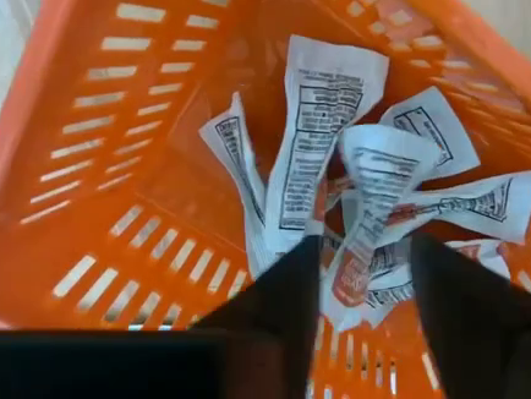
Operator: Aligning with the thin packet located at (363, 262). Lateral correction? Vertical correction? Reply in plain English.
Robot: Needs 0.0 in to the right and 0.3 in down to point at the thin packet located at (363, 262).
